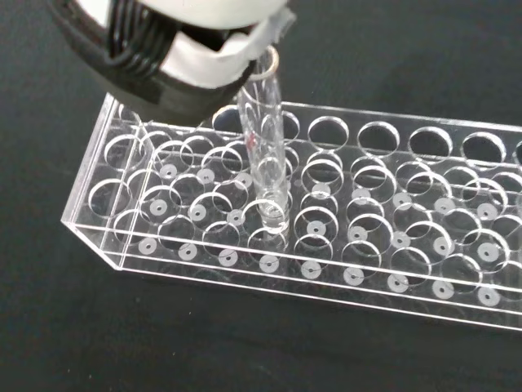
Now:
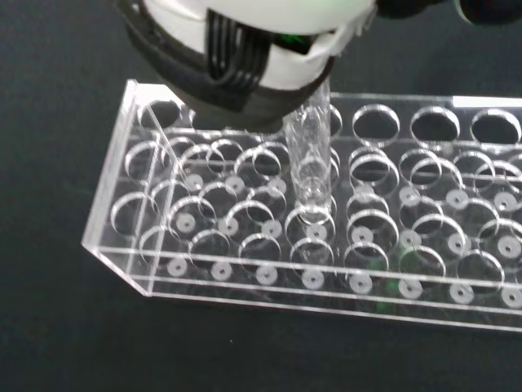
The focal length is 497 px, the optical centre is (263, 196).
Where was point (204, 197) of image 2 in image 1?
[174, 185]
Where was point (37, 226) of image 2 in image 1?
[22, 202]
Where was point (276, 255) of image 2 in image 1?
[235, 241]
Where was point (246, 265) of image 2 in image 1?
[210, 248]
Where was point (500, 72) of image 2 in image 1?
[452, 88]
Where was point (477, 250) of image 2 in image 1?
[414, 246]
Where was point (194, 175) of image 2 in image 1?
[169, 165]
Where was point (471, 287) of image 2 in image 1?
[407, 278]
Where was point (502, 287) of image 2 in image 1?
[431, 280]
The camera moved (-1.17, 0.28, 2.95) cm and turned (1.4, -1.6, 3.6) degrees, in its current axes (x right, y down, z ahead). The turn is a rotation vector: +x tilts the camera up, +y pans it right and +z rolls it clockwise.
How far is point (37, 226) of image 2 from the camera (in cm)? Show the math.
In image 1: (22, 202)
Lens distortion: small
Corrected for the turn = (22, 202) rotated by (-1.4, 1.6, -3.6) degrees = (40, 228)
Shift in x = 40 - 37 = 3 px, too small to triangulate
Estimated depth ≈ 28.8 cm
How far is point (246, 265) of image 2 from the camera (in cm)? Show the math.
In image 1: (210, 248)
Lens distortion: small
Corrected for the turn = (210, 248) rotated by (-1.4, 1.6, -3.6) degrees = (228, 263)
Shift in x = 228 - 246 = -18 px
Pixels from centre = 228 - 263 = -35 px
Depth = (focal length * move right - pixels from centre * move ahead) / shift = (497 * (-1.17) - (-35) * 2.95) / (-18) = (-581.49 - (-103.25)) / (-18) = -478.24 / (-18) = 26.6 cm
